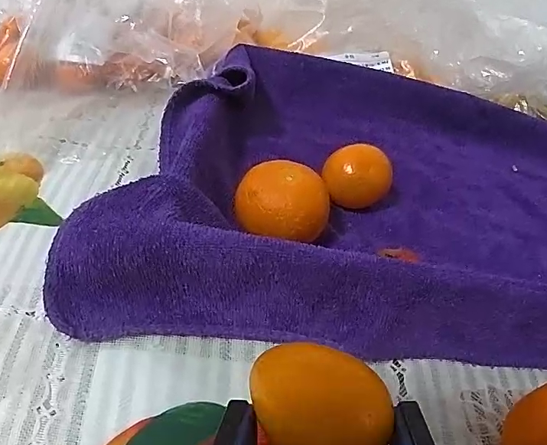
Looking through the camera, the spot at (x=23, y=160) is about 23.3 cm away.
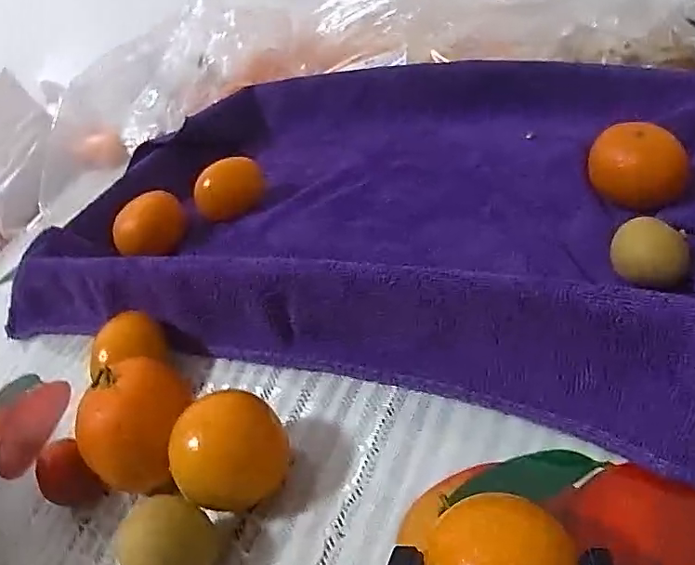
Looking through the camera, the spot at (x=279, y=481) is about 14.8 cm away.
